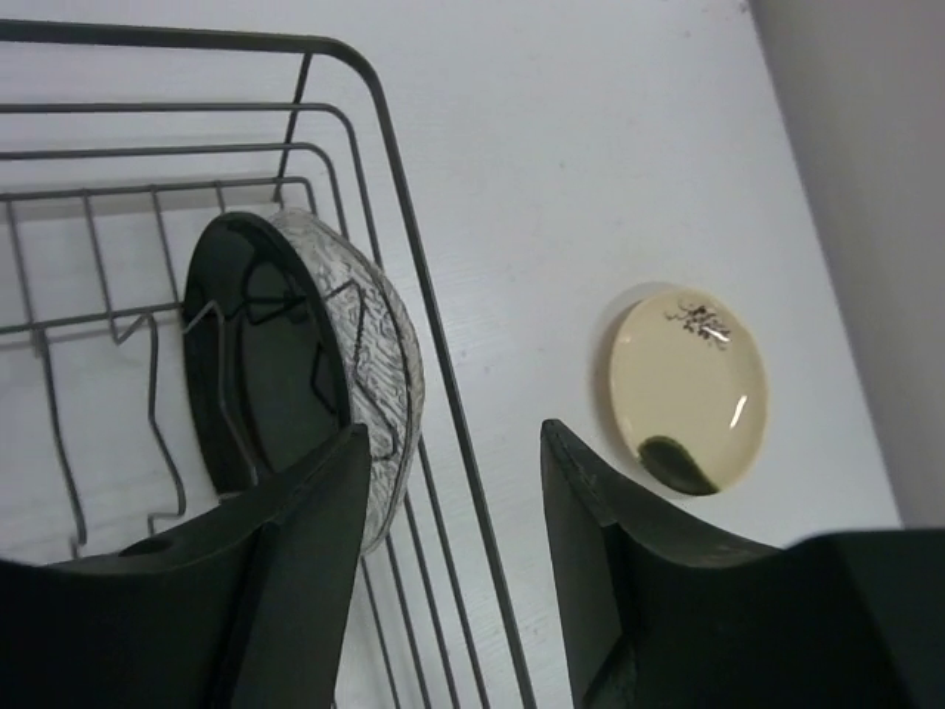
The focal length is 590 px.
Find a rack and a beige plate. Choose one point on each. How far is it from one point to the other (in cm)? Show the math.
Rack: at (149, 318), depth: about 30.0 cm
Beige plate: at (687, 370), depth: about 43.9 cm
Offset in the image plane: about 32.9 cm
Depth offset = 43.9 - 30.0 = 13.9 cm
Total distance = sqrt(offset in the image plane^2 + depth offset^2) = sqrt(32.9^2 + 13.9^2) = 35.7 cm
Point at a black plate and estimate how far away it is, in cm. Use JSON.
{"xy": [284, 399], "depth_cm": 22.8}
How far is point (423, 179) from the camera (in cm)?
37.8
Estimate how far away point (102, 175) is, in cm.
30.2
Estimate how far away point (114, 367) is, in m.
0.291
